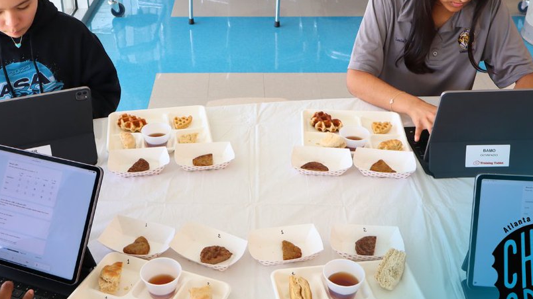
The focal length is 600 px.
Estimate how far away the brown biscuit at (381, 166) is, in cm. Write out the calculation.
Edge pixels: (369, 169), (395, 171)
True span ≈ 7.0 cm
Span in pixels = √((395 − 369)² + (171 − 169)²) = 26 px
Depth = focal length × true span / span in pixels = 600 × 7.0 / 26 = 161.5 cm
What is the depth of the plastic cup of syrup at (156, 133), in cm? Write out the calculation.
Edge pixels: (141, 134), (170, 134)
True span ≈ 8.8 cm
Span in pixels = 170 − 141 = 29 px
Depth = focal length × true span / span in pixels = 600 × 8.8 / 29 = 182.1 cm
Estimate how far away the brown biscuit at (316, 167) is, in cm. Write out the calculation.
Edge pixels: (301, 166), (328, 168)
True span ≈ 7.4 cm
Span in pixels = √((328 − 301)² + (168 − 166)²) = 27 px
Depth = focal length × true span / span in pixels = 600 × 7.4 / 27 = 164.4 cm
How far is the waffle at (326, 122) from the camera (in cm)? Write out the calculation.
Edge pixels: (311, 115), (339, 131)
True span ≈ 9.6 cm
Span in pixels = √((339 − 311)² + (131 − 115)²) = 32 px
Depth = focal length × true span / span in pixels = 600 × 9.6 / 32 = 180.0 cm
